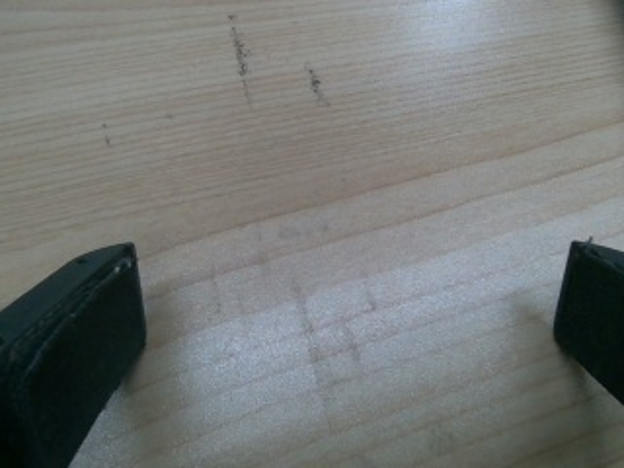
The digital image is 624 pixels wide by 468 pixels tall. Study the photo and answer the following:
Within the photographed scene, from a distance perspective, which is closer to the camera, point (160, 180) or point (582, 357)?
point (582, 357)

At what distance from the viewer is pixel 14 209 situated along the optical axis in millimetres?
110

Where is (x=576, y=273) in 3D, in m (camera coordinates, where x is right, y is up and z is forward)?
(0.050, -0.008, 0.080)

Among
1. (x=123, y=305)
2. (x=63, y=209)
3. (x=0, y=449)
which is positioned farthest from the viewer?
(x=63, y=209)

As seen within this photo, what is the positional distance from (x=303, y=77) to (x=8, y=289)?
0.100 meters

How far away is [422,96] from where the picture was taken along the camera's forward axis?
0.422 ft

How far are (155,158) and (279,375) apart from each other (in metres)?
0.069

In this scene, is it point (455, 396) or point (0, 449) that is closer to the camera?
point (0, 449)

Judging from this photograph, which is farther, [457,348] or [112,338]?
[457,348]

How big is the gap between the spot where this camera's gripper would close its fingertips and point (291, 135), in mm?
38

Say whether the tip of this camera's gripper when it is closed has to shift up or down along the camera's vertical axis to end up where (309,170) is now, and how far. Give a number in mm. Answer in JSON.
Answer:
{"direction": "up", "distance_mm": 24}

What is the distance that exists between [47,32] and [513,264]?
6.40 inches

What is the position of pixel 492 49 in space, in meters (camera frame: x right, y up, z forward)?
(0.059, 0.060, 0.138)

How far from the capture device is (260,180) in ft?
0.376

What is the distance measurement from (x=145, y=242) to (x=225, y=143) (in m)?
0.036

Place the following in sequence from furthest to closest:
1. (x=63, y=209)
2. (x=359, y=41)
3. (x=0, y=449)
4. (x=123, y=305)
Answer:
(x=359, y=41) → (x=63, y=209) → (x=123, y=305) → (x=0, y=449)

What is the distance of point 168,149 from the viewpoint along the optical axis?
11.9 cm

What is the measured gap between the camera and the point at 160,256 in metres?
0.105

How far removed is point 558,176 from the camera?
0.116 m

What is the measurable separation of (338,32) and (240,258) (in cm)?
8.6

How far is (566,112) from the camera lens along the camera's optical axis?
0.415 ft

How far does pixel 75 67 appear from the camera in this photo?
0.435 feet

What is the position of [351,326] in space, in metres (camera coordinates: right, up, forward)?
(0.009, -0.021, 0.098)

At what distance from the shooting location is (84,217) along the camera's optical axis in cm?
10.9

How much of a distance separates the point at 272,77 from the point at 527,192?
0.082 metres

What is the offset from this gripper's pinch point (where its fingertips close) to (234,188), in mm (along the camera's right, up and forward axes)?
(-29, 19, 1)

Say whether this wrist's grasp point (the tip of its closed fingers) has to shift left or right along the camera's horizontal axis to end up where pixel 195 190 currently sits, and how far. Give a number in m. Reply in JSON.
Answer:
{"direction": "left", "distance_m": 0.039}
